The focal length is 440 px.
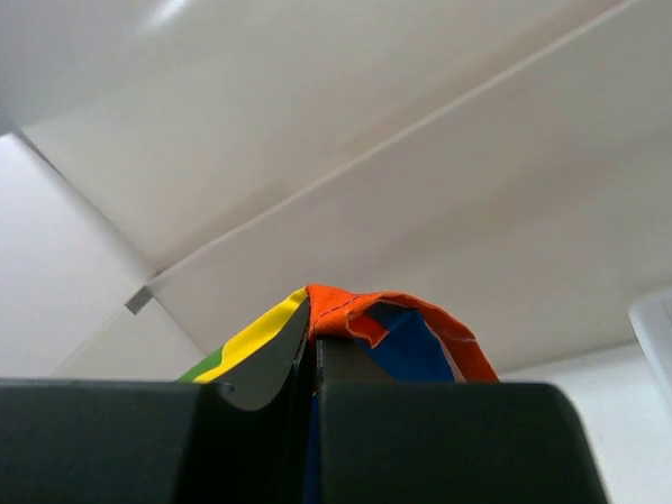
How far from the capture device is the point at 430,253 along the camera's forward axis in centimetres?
80.6

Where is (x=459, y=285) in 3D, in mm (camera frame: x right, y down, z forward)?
(234, 65, 829)

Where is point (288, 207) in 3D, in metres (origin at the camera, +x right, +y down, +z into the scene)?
(-0.091, -0.085, 0.836)

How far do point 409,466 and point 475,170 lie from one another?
0.719 metres

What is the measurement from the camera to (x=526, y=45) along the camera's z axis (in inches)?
24.08

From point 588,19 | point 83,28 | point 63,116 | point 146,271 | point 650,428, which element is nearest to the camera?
point 588,19

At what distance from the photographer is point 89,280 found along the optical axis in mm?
964

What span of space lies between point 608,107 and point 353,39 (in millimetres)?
380

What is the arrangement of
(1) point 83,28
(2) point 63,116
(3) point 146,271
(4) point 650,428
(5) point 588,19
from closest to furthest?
1. (5) point 588,19
2. (4) point 650,428
3. (1) point 83,28
4. (2) point 63,116
5. (3) point 146,271

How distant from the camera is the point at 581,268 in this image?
742mm

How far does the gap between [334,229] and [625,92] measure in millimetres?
499

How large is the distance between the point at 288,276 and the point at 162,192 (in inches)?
12.95

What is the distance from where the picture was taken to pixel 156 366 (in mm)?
1049

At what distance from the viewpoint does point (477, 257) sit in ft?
2.573

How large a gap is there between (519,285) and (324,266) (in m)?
0.374

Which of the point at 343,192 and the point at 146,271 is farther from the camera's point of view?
the point at 146,271

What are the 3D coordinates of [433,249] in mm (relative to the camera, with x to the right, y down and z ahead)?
(178, -3, 800)

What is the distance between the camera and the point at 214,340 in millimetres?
1139

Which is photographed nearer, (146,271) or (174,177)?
(174,177)

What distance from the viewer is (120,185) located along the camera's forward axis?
96.6 cm

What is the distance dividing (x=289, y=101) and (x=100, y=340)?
670mm

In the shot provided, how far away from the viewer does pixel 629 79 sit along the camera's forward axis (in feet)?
1.889
